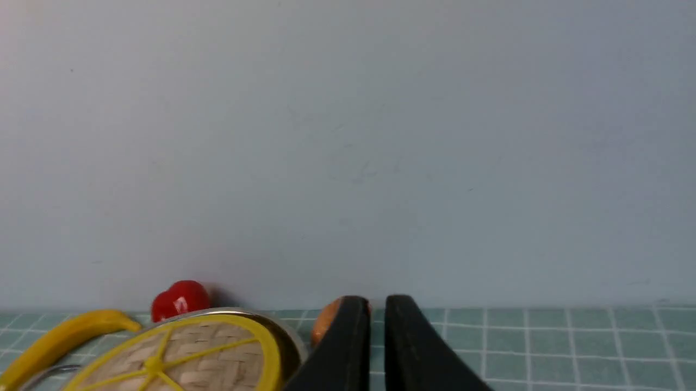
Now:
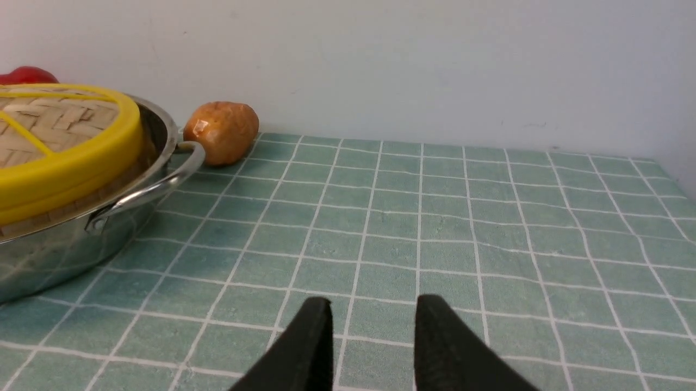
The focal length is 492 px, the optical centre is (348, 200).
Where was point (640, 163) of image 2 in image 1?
out of view
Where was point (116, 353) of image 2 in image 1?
out of view
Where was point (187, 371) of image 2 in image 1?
out of view
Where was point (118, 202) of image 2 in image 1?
out of view
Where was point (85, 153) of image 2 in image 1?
out of view
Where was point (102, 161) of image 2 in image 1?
out of view
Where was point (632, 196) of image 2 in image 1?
out of view
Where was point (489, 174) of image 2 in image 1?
[596, 349]
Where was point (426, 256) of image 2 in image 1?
out of view
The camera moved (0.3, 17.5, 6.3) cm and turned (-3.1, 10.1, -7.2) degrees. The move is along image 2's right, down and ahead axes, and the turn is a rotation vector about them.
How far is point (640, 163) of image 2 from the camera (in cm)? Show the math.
Same point in image 1: out of view, so can't triangulate
Estimated depth: about 51.5 cm
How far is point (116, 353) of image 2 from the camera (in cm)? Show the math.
Same point in image 1: out of view, so can't triangulate
Estimated depth: about 29.3 cm
